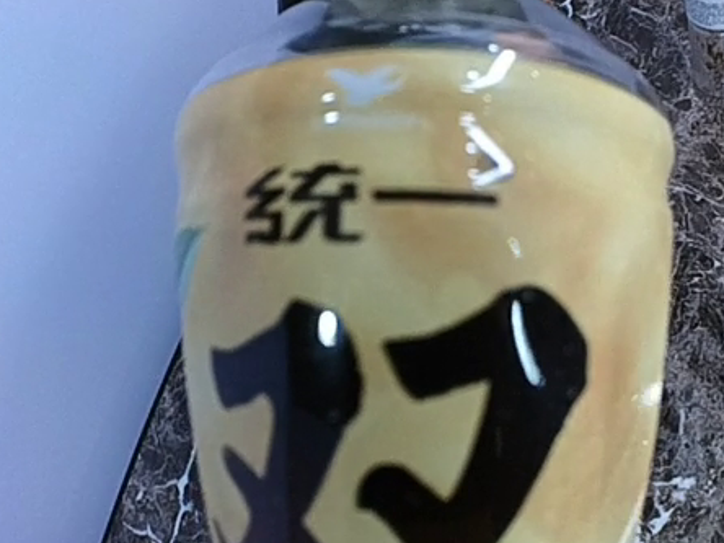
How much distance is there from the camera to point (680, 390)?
1.070ft

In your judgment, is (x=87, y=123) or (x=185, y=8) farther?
(x=185, y=8)

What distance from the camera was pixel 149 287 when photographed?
59.4cm

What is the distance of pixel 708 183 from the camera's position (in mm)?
383

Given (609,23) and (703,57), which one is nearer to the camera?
(703,57)

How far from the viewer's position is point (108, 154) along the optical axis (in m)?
0.54

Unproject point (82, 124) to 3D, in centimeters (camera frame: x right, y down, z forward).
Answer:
(-28.6, -15.2, 51.2)

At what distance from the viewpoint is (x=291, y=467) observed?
0.172ft

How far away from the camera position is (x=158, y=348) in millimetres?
609

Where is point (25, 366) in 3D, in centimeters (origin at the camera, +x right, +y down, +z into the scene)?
(-33.7, 8.8, 48.4)

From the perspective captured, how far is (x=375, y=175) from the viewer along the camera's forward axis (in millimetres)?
52

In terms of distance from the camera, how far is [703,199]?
1.244ft

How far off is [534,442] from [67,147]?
22.34 inches

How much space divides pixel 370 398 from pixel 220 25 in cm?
68.0

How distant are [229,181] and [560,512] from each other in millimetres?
48

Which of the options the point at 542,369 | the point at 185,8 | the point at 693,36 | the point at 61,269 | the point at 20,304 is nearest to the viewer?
the point at 542,369

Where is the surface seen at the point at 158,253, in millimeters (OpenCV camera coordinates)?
(-228, -22, 601)

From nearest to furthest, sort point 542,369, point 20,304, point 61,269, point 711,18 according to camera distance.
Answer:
1. point 542,369
2. point 711,18
3. point 20,304
4. point 61,269

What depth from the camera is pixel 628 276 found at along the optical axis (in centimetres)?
5.5

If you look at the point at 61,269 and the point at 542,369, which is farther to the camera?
the point at 61,269

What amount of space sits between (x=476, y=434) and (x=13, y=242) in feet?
1.79

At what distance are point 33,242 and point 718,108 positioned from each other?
64.7 cm

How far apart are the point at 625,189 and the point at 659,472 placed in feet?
1.08
